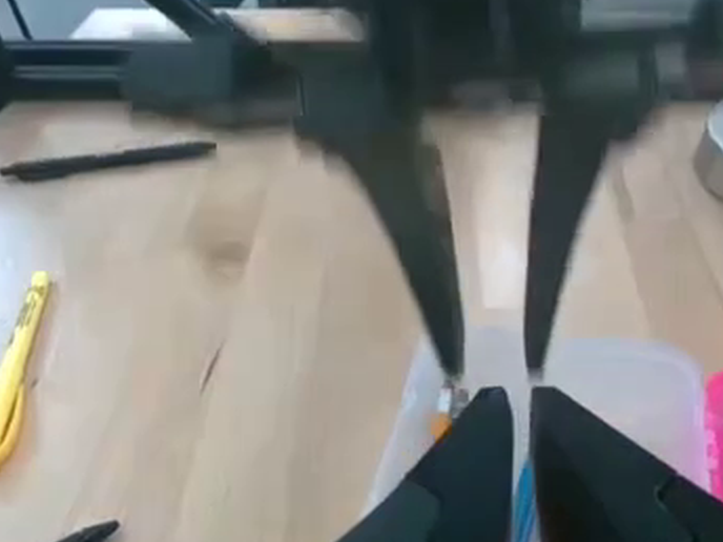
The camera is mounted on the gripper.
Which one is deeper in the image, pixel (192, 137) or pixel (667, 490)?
Pixel (192, 137).
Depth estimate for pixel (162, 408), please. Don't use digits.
Thirty-six centimetres.
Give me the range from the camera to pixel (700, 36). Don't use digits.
Fifteen centimetres.
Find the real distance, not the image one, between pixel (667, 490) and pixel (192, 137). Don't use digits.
Fifty-two centimetres.
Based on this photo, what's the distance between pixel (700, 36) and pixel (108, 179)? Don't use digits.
Forty-five centimetres.
